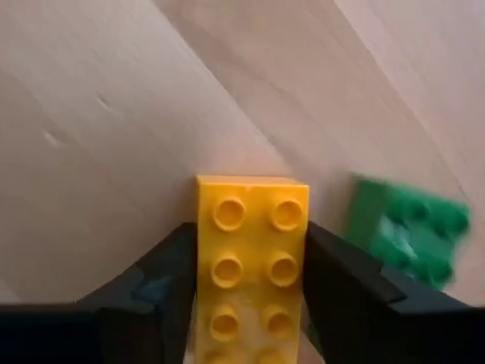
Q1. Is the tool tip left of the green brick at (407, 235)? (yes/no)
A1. Yes.

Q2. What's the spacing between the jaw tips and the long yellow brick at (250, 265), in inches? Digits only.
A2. 0.7

